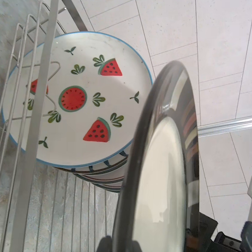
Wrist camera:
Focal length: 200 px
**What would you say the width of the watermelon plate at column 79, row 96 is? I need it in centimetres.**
4.0

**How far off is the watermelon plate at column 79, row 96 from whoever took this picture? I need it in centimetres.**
28.4

